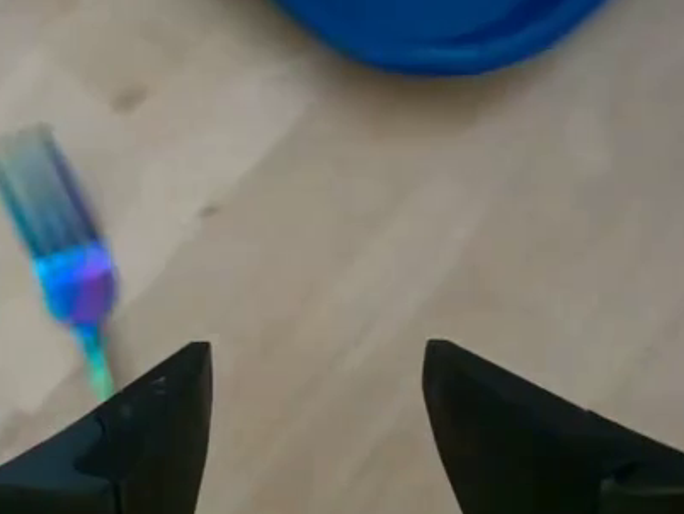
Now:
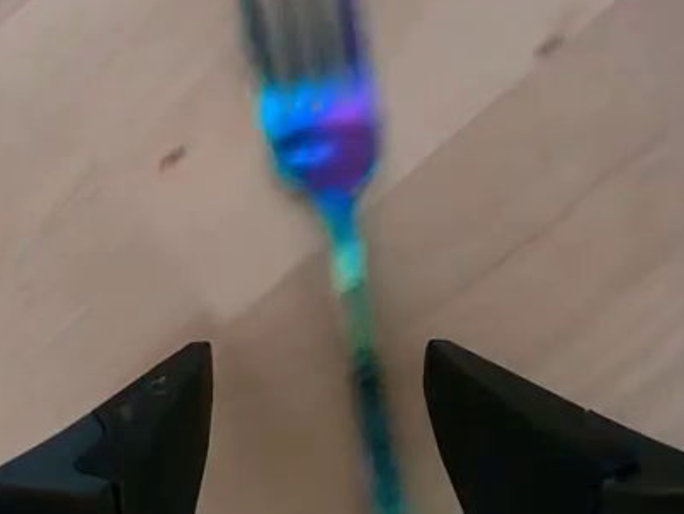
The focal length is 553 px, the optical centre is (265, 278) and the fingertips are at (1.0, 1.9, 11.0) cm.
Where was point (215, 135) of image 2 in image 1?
[11, 295]
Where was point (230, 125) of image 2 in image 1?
[18, 286]
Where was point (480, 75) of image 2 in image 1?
[167, 235]
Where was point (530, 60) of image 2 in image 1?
[196, 221]
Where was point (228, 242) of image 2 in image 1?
[25, 362]
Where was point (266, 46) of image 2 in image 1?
[30, 230]
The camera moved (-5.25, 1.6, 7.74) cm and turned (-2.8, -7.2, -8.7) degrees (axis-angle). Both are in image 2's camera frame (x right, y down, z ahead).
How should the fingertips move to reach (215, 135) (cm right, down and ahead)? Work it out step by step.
In image 1: (11, 295)
Lens distortion: small
With the camera's turn undone = (11, 295) rotated by (2.8, 7.2, 8.7) degrees = (93, 236)
Parallax in x = 93 - 215 = -122 px
Pixels from centre = 93 - 265 = -172 px
Depth = (focal length * move right - pixels from centre * move ahead) / parallax = (553 * (-5.25) - (-172) * 7.74) / (-122) = (-2903.25 - (-1331.28)) / (-122) = -1571.97 / (-122) = 12.9 cm
Right of the camera = (x - centre x) * depth / focal length = (215 - 265) * 12.9 / 553 = -1.2 cm
Down from the camera = (y - centre y) * depth / focal length = (135 - 278) * 12.9 / 553 = -3.3 cm
From the fingertips = (right, down, depth) - fingertips = (-1.2, -3.3, 12.9) - (1.0, 1.9, 11.0) = (-2.2, -5.2, 1.9) cm
Between the fingers? no
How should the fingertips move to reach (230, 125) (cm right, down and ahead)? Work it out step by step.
In image 1: (18, 286)
Lens distortion: small
With the camera's turn undone = (18, 286) rotated by (2.8, 7.2, 8.7) degrees = (100, 229)
Parallax in x = 100 - 230 = -130 px
Pixels from centre = 100 - 265 = -165 px
Depth = (focal length * move right - pixels from centre * move ahead) / parallax = (553 * (-5.25) - (-165) * 7.74) / (-130) = (-2903.25 - (-1277.1)) / (-130) = -1626.15 / (-130) = 12.5 cm
Right of the camera = (x - centre x) * depth / focal length = (230 - 265) * 12.5 / 553 = -0.8 cm
Down from the camera = (y - centre y) * depth / focal length = (125 - 278) * 12.5 / 553 = -3.5 cm
From the fingertips = (right, down, depth) - fingertips = (-0.8, -3.5, 12.5) - (1.0, 1.9, 11.0) = (-1.8, -5.4, 1.5) cm
Between the fingers? no
